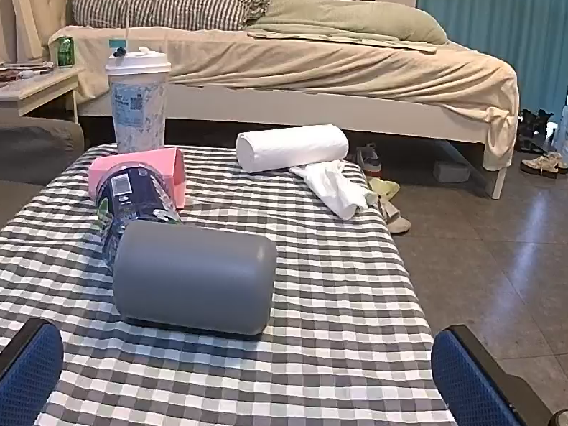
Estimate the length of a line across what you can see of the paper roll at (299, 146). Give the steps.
Physical span ≈ 15.0 cm
Edges: (236, 154), (347, 140)
Span in pixels = √((347 − 236)² + (154 − 140)²) = 112 px
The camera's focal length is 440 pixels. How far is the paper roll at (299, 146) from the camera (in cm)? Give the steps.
Distance from the camera = focal length × physical span ÷ span in pixels = 440 × 15.0 ÷ 112 = 58.9 cm
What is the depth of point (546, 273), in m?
1.248
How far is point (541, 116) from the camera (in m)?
2.979
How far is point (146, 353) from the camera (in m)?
0.278
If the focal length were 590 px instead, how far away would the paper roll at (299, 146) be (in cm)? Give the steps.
Distance from the camera = focal length × physical span ÷ span in pixels = 590 × 15.0 ÷ 112 = 79.0 cm
